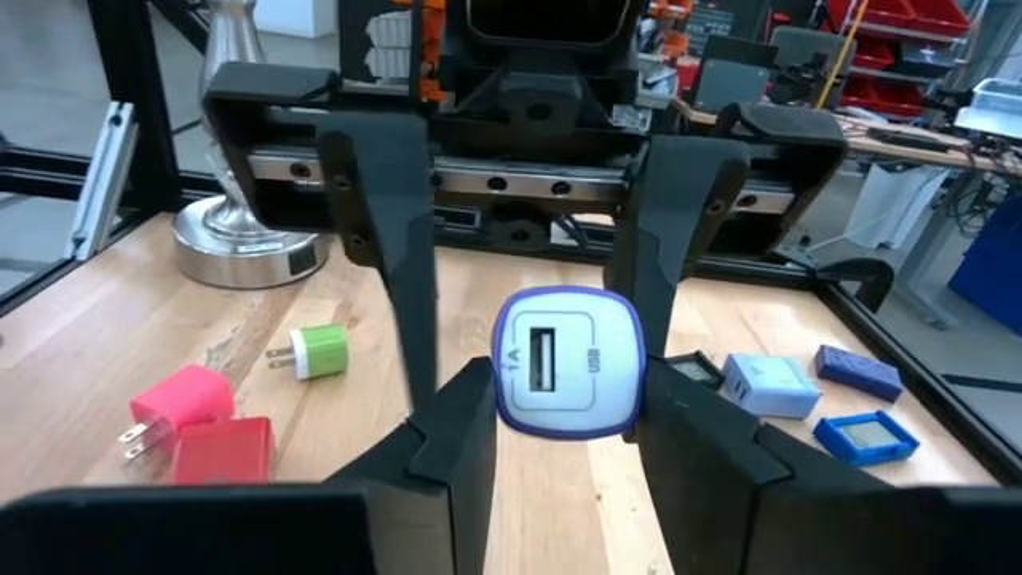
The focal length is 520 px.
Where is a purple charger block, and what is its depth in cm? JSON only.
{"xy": [570, 363], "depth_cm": 9.7}
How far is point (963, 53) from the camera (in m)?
3.575
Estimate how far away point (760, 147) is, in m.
0.162
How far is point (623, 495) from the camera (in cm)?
30.2
